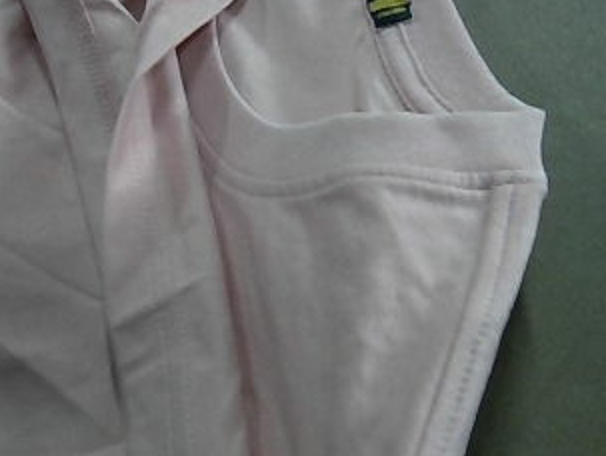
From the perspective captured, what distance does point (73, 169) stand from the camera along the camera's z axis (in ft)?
0.918

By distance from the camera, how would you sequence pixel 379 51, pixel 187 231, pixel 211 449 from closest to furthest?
1. pixel 211 449
2. pixel 187 231
3. pixel 379 51

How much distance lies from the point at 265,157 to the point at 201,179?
0.020 meters

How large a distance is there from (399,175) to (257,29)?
78mm

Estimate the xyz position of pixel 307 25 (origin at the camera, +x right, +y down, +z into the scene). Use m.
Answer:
(0.001, -0.063, 0.283)

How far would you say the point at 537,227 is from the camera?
0.236 meters

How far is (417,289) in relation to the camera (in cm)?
22.6

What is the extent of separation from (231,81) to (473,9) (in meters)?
0.075

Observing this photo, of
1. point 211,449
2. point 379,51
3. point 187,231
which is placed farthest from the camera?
point 379,51

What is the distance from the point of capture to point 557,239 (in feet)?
0.792

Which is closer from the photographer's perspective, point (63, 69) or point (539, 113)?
point (539, 113)

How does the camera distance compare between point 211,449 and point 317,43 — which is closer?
point 211,449

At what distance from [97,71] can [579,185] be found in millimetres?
147

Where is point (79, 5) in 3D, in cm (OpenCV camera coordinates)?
(-7.1, -7.1, 29.0)

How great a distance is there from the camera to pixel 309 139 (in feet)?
0.830

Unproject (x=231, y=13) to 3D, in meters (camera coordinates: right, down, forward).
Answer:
(-0.023, -0.069, 0.291)

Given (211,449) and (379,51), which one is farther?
(379,51)

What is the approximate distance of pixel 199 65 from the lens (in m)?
0.281

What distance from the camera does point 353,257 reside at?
23.3 cm

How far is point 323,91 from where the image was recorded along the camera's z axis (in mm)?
272

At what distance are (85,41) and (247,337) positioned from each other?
113 mm

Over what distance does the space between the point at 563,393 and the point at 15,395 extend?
0.473 ft

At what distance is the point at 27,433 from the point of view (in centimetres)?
24.9
